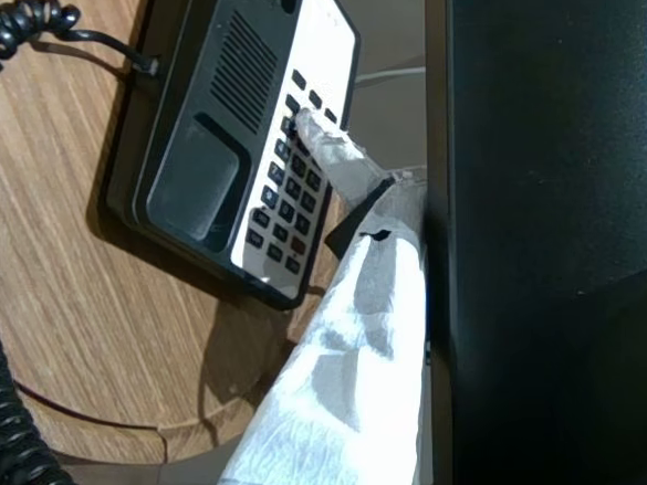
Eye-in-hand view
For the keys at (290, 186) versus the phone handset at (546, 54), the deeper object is the keys.
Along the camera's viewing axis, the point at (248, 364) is 18.3 inches out.
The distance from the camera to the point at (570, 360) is 3.6 inches.
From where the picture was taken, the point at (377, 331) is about 3.1 inches away.
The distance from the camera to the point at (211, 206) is 15.8 inches.
